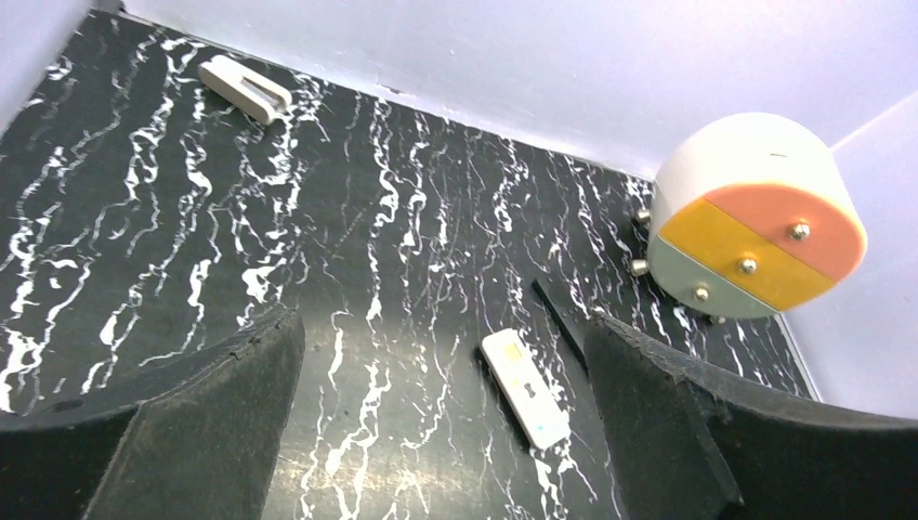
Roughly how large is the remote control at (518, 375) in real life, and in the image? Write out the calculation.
Actual span ≈ 13.2 cm
Endpoints: (495, 333), (555, 442)
Span in pixels = sqrt((555 - 495)^2 + (442 - 333)^2) = 124 px
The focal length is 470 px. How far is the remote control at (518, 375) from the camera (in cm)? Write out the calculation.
Depth = focal length * actual span / span in pixels = 470 * 13.2 / 124 = 50.0 cm
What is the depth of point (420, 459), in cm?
45.0
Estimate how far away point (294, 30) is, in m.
0.643
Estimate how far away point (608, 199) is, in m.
0.802
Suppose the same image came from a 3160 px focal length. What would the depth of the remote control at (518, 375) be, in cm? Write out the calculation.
Depth = focal length * actual span / span in pixels = 3160 * 13.2 / 124 = 336.4 cm
